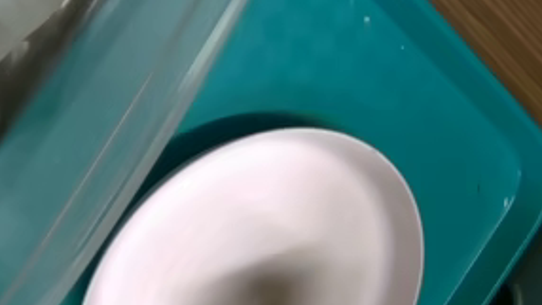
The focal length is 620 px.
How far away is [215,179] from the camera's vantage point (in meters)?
0.281

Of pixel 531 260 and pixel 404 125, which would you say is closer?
pixel 404 125

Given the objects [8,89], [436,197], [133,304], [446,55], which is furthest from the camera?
[436,197]

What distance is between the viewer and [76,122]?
0.776 ft

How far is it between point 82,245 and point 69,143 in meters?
0.095

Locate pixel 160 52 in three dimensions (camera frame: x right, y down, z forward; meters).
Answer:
(-0.030, -0.027, 0.163)

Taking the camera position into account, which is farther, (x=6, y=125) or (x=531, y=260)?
(x=531, y=260)

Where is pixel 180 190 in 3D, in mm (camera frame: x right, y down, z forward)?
(-39, 16, 271)

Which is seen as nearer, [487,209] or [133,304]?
[133,304]

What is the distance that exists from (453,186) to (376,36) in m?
0.113

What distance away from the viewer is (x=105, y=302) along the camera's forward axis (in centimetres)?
27.6

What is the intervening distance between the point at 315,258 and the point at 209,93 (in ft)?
0.366

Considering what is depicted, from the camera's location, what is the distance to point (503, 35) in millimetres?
356

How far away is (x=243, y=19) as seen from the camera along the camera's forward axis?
0.888 ft

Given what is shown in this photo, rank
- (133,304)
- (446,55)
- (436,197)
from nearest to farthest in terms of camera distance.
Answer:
(133,304), (446,55), (436,197)

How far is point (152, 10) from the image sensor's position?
0.237 m

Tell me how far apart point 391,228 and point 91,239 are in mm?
221

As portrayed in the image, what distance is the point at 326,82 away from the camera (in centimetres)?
30.2

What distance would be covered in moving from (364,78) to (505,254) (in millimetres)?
163

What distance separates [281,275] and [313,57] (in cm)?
11.3

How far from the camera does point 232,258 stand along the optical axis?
0.999ft

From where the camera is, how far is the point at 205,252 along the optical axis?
0.971 feet

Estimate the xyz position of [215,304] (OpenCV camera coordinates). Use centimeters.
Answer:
(-2.8, 7.5, 31.0)
